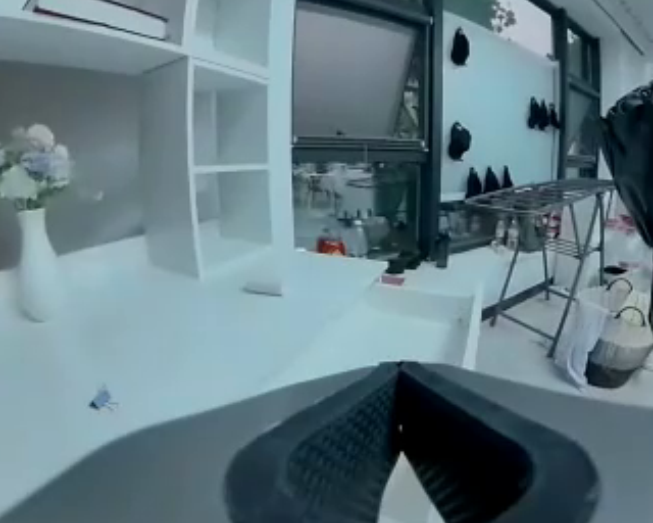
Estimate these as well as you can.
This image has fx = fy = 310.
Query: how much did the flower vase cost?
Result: i can't tell the vase's price from a photo.
Query: I'm trying to figure out if the drawer @ x=419, y=319 or the spot at pixel x=556, y=378 is closer to the camera. Which? Tell me briefly.
Result: Closer: the drawer @ x=419, y=319
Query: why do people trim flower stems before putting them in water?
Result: a fresh cut helps the stems soak up water so the flowers last longer.
Query: Depth to the spot at pixel x=541, y=368, please. Tell me briefly.
Result: Looks like 4.2 ft.
Query: Which is the more distant of the spot at pixel x=594, y=319 and the spot at pixel x=586, y=105? Answer in a sentence.
Result: The spot at pixel x=586, y=105 is farther.
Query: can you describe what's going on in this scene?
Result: a dark gripper is reaching over a white desk that has shelves, a vase of pale flowers and a small bluish item on top. to the right there's a folding metal rack and a woven basket on the floor. dark-framed windows and a pale wall with black caps or similar items hanging on it are in the background.
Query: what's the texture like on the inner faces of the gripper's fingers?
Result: a bumpy, grid-like texture
